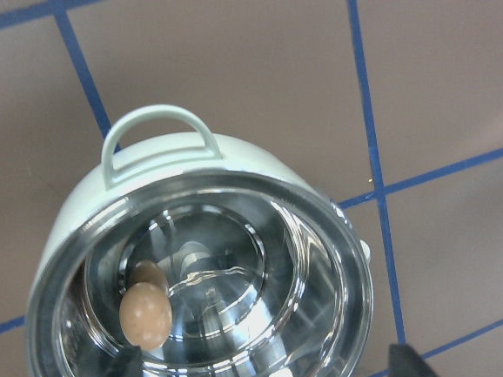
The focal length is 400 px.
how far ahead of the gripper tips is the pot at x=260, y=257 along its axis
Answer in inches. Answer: 8.0 in
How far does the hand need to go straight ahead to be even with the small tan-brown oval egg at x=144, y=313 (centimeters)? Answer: 14.5 cm
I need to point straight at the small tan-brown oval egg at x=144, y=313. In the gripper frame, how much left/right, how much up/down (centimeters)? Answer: left by 7.9 cm, down by 3.7 cm
